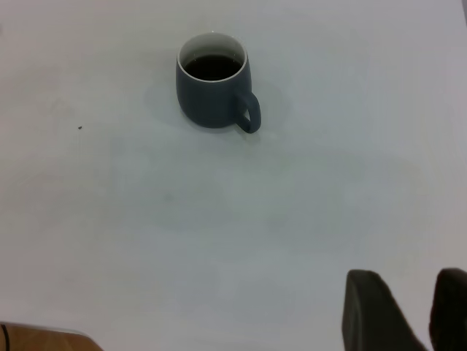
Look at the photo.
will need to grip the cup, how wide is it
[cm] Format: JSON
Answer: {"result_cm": 9.3}
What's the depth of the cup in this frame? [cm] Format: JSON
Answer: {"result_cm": 51.3}
